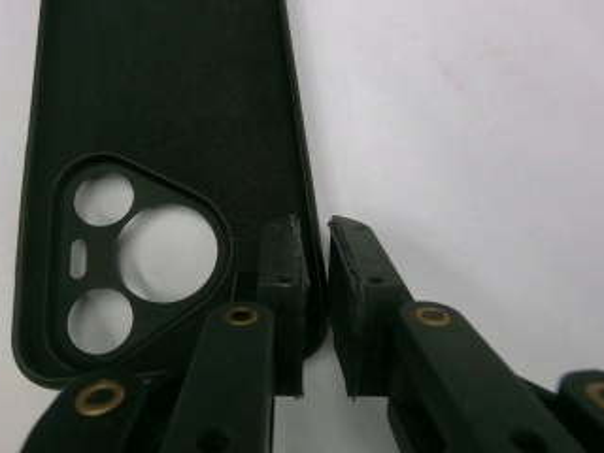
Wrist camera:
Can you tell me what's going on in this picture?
A black gripper has its two jaws on either side of the edge of a black phone case lying on a white surface.

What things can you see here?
A black phone case, gripper jaws, a white surface

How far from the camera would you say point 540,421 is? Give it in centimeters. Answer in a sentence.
The depth is 4.9cm.

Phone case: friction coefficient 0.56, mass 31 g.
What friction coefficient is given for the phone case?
The phone case's friction coefficient is given as 0.56.

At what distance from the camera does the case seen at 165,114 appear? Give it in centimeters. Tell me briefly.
11.5cm, roughly.

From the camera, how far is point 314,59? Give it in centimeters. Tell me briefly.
Estimated at 13.6cm.

